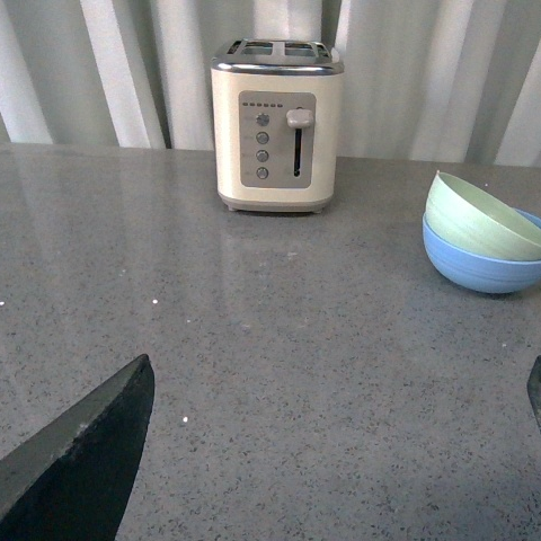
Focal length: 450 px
Prompt: To aim at the cream toaster at (276, 87), where should the TCP go, across and up or down?
Response: left 2.8 cm / up 0.5 cm

Prompt: Going 70 cm along the direction the fingers point: short of the blue bowl at (479, 273) still?
Response: no

Prompt: Is the cream toaster at (276, 87) still farther away than 110 cm along the line the tool tip is pointing?
Response: no

Prompt: sideways offset the blue bowl at (479, 273) vs gripper
Response: right 16.1 cm

